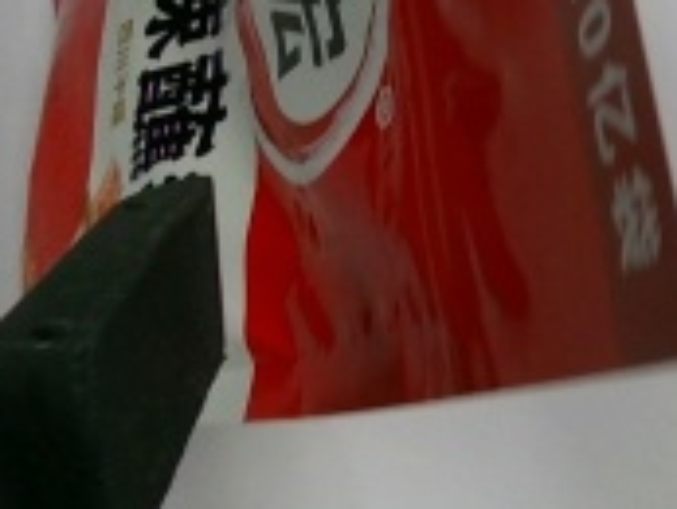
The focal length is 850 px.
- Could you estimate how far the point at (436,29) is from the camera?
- 108 millimetres
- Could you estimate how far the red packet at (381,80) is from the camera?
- 121 millimetres
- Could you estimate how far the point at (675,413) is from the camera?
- 266 millimetres
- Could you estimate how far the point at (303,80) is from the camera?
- 142 millimetres
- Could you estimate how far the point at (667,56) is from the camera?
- 308 millimetres
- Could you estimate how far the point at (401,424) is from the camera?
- 255 millimetres
